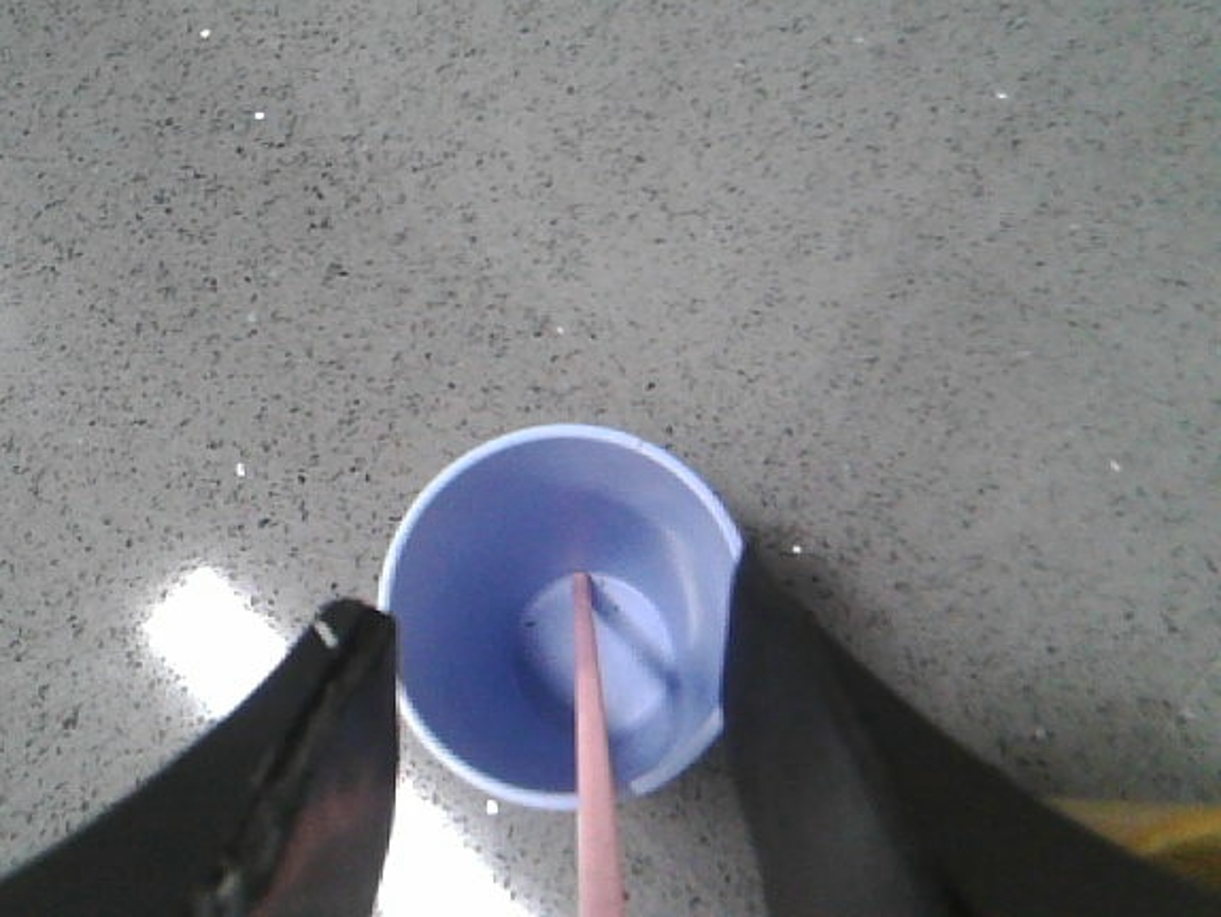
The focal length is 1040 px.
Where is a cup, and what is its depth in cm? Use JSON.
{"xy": [479, 664], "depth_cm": 27.2}
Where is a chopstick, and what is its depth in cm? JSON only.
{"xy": [588, 728], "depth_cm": 21.4}
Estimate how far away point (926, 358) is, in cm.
33.8
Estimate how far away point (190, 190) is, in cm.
38.7
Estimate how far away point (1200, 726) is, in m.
0.293
